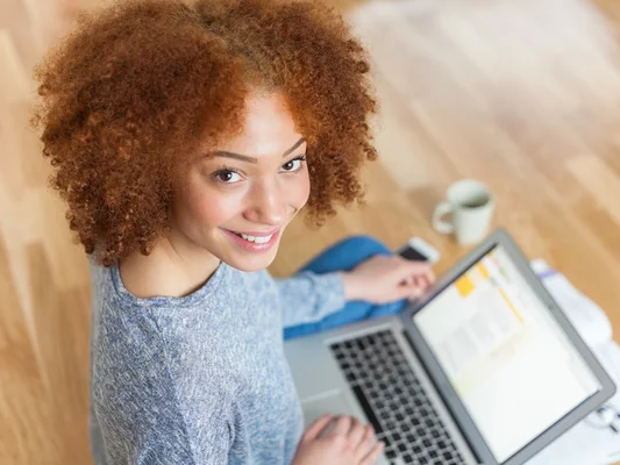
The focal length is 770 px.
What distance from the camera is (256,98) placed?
0.70 meters

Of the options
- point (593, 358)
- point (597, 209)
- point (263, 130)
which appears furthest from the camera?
point (597, 209)

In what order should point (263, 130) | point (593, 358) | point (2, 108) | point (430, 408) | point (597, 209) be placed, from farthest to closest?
point (2, 108) > point (597, 209) > point (430, 408) > point (593, 358) > point (263, 130)

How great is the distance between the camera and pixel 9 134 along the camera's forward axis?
1.85 metres

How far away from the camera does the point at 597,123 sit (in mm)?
1768

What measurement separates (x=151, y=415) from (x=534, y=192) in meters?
1.11

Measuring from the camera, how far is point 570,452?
1.12 meters

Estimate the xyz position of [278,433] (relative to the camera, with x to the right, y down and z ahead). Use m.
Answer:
(-0.04, 0.26, 0.97)

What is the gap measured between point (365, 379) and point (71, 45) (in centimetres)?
67

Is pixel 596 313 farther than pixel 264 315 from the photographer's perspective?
Yes

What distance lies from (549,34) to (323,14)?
1422mm

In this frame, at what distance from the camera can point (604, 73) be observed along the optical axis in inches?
74.7

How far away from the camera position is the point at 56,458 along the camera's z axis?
1.33 metres

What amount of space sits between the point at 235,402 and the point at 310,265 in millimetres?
506

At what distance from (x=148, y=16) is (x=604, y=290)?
1038mm

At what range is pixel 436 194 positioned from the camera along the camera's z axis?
1636 mm

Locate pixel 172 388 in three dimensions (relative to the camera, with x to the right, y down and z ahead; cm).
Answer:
(-13, 15, 75)

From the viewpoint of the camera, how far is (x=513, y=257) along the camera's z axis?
1.08 metres

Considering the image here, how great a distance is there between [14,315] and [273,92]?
1023mm

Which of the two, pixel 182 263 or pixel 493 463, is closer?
pixel 182 263

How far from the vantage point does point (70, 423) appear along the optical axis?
1.37m

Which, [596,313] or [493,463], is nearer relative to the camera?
[493,463]

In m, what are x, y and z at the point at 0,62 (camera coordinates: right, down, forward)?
(-0.82, -0.45, 2.04)
